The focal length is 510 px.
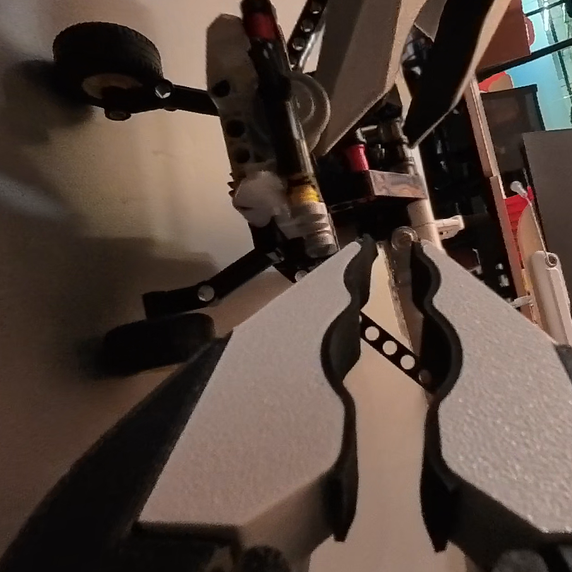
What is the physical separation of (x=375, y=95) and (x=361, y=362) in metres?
0.24

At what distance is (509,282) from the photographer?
172.9cm

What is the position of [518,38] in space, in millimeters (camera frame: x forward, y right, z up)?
(2104, 1070, 1121)

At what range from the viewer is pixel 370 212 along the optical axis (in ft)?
0.51

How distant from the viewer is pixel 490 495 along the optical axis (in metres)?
0.06

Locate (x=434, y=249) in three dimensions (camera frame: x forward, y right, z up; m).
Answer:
(0.120, 0.038, 0.009)

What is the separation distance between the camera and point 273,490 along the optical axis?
70mm

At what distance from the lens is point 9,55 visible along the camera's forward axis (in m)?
0.17

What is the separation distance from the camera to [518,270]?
1648mm

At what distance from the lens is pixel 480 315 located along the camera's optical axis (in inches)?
3.73

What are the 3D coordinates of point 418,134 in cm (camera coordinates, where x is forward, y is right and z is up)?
(18.4, 5.2, 5.7)

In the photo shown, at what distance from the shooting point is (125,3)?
0.728ft

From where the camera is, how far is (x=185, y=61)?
25.0 cm
